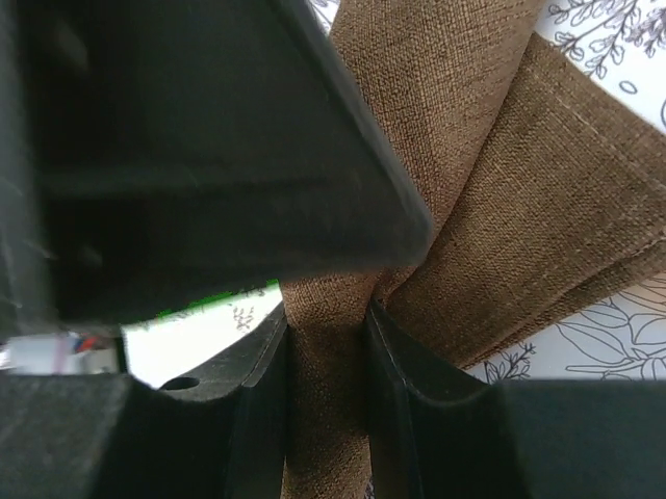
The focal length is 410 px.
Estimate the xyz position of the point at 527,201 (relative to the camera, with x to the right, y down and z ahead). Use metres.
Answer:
(0.054, -0.015, 0.114)

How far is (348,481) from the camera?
0.385 ft

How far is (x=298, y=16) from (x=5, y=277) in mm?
52

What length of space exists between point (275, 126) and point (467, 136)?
6.9 cm

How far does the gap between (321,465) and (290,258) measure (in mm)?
69

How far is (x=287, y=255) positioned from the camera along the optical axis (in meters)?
0.08

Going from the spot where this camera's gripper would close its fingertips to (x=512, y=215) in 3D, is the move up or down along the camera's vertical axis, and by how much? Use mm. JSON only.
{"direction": "up", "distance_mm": 30}

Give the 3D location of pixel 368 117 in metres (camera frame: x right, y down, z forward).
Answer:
(0.006, -0.024, 0.072)

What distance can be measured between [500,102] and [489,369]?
3.14 inches

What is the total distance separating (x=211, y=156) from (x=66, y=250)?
25 millimetres

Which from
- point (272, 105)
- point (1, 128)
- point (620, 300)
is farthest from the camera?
point (620, 300)

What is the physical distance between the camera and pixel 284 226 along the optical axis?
77 millimetres

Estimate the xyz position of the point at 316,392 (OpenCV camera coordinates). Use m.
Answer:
(-0.005, 0.039, 0.114)

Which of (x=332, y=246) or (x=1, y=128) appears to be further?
(x=332, y=246)

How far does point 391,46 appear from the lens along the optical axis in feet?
0.38

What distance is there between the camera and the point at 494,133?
12.0cm

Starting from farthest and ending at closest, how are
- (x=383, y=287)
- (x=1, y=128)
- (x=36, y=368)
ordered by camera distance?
(x=36, y=368) > (x=383, y=287) > (x=1, y=128)

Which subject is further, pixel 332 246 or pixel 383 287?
pixel 383 287

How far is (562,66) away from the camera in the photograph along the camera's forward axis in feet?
0.36

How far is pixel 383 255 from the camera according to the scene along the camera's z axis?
92mm

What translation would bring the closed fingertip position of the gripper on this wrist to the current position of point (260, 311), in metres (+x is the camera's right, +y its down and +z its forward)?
(-0.035, 0.009, 0.054)

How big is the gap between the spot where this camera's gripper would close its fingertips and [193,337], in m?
0.13

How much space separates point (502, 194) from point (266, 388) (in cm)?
8.5

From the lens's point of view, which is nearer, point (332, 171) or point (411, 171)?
point (332, 171)

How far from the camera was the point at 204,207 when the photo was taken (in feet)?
0.22

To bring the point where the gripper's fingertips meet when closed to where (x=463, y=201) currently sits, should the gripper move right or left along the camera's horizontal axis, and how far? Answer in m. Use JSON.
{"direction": "right", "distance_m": 0.042}

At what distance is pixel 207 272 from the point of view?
73 mm
